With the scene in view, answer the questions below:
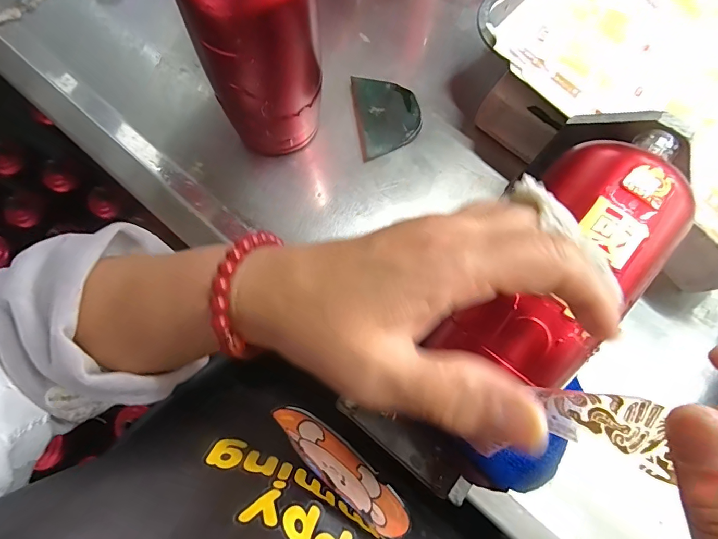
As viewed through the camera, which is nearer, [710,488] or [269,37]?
[710,488]

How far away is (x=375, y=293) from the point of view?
0.14 meters

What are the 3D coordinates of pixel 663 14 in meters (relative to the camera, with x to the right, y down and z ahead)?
(0.266, -0.223, 0.358)

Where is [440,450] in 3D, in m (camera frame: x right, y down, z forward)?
(0.058, 0.130, 0.293)

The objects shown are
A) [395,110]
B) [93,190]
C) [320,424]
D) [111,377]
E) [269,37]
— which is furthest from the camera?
[93,190]

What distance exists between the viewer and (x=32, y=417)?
21.7cm

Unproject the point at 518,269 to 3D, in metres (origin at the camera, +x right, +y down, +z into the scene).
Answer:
(0.054, 0.000, 0.138)

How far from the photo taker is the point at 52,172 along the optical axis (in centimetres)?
74.4

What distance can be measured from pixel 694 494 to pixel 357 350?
4.19 inches

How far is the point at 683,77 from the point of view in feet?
1.14

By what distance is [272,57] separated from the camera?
0.27 m

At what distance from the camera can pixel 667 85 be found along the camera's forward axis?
0.35 meters

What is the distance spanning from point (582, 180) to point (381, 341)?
0.571 feet

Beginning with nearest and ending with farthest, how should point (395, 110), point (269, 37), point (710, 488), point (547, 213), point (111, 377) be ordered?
point (710, 488), point (547, 213), point (111, 377), point (269, 37), point (395, 110)

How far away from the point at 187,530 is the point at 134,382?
0.08m

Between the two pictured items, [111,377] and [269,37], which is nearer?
[111,377]

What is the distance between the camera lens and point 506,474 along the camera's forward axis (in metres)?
0.26

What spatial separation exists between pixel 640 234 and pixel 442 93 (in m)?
0.24

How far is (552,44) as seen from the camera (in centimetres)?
34.5

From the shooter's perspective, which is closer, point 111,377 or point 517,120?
point 111,377

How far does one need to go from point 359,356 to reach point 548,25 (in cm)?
35.8

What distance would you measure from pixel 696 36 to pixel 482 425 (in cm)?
42.5

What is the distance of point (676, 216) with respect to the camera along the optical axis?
226 mm
